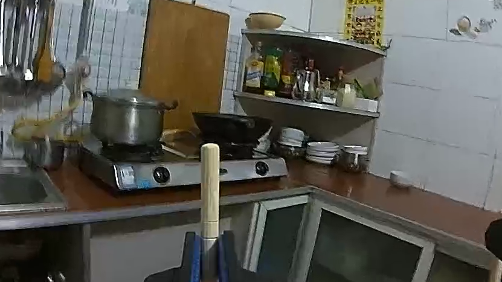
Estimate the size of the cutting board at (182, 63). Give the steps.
Real size ≈ 56.4 cm
Edges: (176, 128), (189, 3)
Size in the image = √((189 - 176)² + (128 - 3)²) = 126 px
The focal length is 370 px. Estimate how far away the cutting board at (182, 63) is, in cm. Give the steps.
Distance = focal length × real size / size in the image = 370 × 56.4 / 126 = 165.6 cm
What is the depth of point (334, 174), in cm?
167.6
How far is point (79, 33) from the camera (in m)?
1.313
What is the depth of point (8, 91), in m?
1.122
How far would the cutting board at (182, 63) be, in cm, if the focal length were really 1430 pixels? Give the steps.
Distance = focal length × real size / size in the image = 1430 × 56.4 / 126 = 640.1 cm
